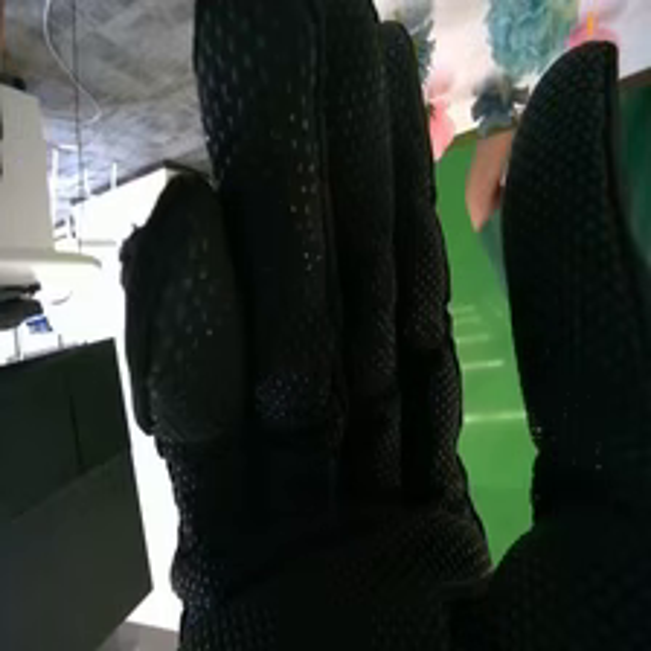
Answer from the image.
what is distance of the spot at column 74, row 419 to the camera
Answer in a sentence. Along the camera's viewing axis, the spot at column 74, row 419 is 0.684 m out.
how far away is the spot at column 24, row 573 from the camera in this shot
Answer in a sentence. The spot at column 24, row 573 sits 0.616 m from the camera.
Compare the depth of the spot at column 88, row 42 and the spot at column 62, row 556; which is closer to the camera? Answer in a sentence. Depth-wise, of the spot at column 88, row 42 and the spot at column 62, row 556, the nearer is the spot at column 62, row 556.
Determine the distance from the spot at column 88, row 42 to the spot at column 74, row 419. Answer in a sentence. Taking depth into account, the spot at column 88, row 42 and the spot at column 74, row 419 are 1.434 m apart.
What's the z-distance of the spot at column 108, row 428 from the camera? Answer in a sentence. The estimated depth of the spot at column 108, row 428 from the camera is 0.746 m.
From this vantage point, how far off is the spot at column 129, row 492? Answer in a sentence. The camera sees the spot at column 129, row 492 at a depth of 0.790 m.
